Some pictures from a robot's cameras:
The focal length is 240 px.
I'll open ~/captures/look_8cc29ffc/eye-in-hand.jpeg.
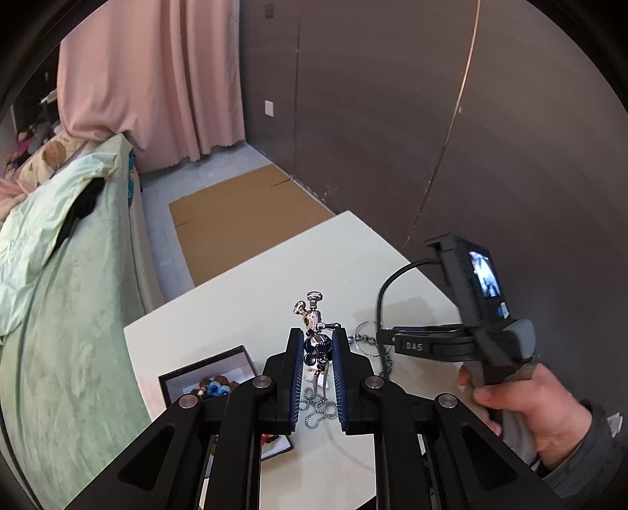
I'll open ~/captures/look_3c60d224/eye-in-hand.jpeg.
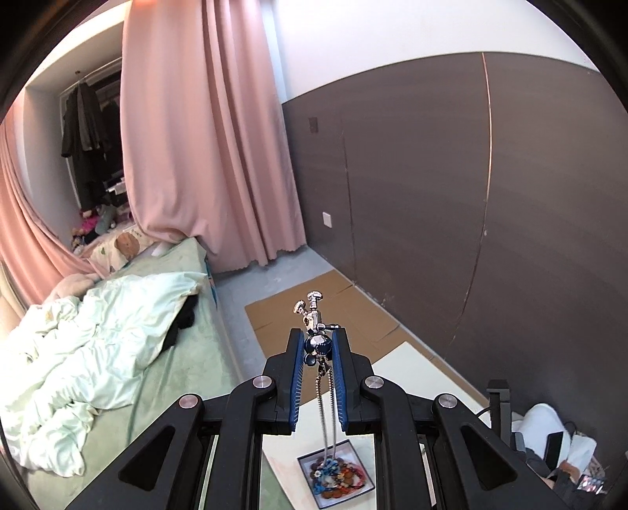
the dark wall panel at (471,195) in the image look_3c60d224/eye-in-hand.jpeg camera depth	609 mm
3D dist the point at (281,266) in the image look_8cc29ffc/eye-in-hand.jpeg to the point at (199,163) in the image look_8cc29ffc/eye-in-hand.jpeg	1503 mm
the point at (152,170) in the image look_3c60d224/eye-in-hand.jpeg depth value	1152 mm
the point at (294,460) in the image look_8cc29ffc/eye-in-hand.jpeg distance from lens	206 mm
